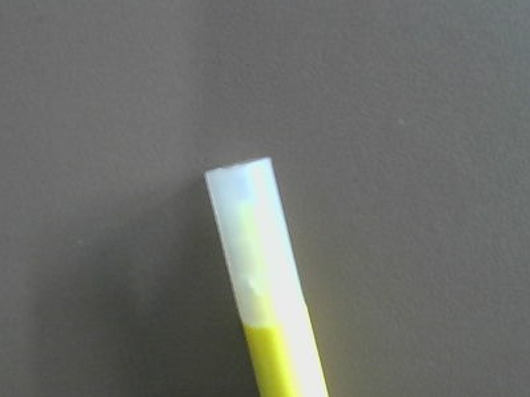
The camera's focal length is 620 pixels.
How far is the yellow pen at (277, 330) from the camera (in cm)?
13.7
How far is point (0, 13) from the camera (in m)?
0.145
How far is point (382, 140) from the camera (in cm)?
14.6
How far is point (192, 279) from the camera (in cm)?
14.8
